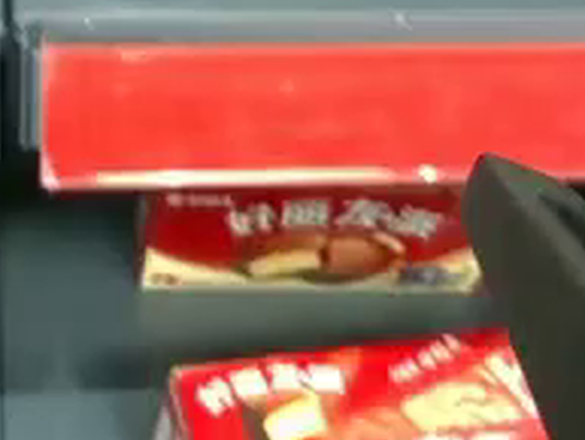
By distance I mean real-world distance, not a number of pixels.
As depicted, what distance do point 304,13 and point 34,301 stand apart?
392 mm

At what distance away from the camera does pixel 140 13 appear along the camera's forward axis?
0.272 metres

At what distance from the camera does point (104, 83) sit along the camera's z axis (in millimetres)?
270

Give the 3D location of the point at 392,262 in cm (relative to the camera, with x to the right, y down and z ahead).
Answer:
(5.8, 2.6, 66.1)

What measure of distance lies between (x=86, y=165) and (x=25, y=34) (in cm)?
4.0

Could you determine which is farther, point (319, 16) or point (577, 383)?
point (319, 16)

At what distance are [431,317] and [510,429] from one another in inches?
5.31

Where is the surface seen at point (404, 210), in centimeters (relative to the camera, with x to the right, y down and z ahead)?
(6.2, -0.6, 62.5)

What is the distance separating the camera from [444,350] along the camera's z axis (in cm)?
56.5

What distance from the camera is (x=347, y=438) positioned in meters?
0.525

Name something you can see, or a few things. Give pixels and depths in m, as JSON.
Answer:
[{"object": "red lip", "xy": [510, 107], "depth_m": 0.305}]

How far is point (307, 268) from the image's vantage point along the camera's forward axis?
2.151 feet

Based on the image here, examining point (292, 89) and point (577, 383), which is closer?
point (577, 383)

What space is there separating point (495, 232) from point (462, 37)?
18.3 cm

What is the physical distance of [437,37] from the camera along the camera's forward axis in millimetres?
297

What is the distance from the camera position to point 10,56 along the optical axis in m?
0.271

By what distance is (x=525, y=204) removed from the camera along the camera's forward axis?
11.8 cm

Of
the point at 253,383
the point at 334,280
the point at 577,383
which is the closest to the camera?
the point at 577,383
